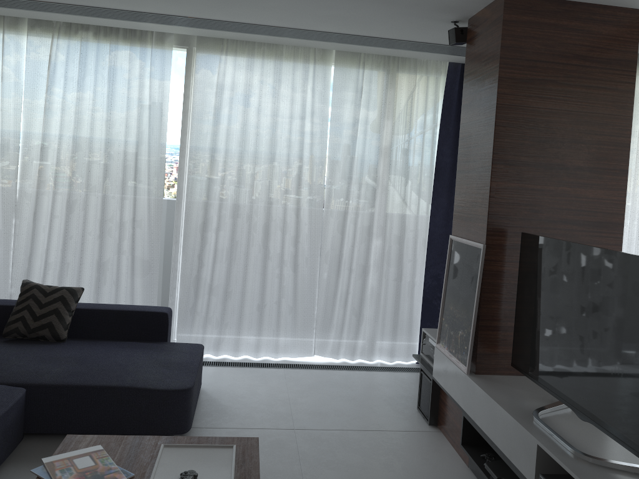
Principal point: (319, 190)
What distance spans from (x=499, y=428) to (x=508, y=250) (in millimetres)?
906

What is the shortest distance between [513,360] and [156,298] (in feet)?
9.21

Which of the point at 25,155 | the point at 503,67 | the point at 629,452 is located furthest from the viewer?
the point at 25,155

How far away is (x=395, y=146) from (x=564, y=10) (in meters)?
1.90

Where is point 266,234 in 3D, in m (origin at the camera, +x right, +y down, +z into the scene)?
(-0.43, 0.35, 4.44)

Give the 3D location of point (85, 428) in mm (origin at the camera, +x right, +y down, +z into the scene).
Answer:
(-1253, 1276, 2947)

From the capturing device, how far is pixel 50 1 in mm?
3698

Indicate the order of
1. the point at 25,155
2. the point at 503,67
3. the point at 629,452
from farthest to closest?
1. the point at 25,155
2. the point at 503,67
3. the point at 629,452

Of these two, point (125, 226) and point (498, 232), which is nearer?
point (498, 232)

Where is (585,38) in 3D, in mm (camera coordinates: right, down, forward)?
(1442, -826, 2994)

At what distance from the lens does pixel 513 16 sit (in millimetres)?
2940

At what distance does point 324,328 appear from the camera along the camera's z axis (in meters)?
4.57

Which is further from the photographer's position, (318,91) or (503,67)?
(318,91)

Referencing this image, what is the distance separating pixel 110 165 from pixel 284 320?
187 cm

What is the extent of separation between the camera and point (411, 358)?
4686 mm

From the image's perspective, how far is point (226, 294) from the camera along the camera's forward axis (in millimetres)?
4422

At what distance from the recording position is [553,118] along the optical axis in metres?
2.98

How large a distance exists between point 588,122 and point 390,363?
2.58 m

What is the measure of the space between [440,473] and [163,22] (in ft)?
11.2

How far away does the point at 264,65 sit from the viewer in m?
4.46

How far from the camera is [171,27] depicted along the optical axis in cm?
414

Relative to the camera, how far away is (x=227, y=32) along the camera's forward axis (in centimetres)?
417

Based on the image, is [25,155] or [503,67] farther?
[25,155]
